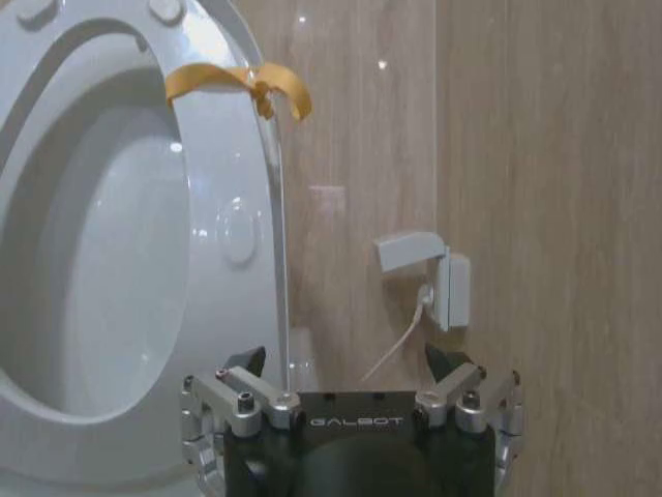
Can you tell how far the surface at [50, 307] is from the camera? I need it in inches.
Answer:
14.0 inches.
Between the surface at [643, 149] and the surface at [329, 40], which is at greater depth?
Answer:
The surface at [329, 40].
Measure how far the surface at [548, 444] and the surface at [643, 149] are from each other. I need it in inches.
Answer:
10.0 inches.
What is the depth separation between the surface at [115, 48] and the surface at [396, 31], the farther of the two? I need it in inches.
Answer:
10.8 inches.
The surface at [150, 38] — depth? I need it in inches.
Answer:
13.3 inches.
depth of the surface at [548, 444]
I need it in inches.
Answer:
14.9 inches.
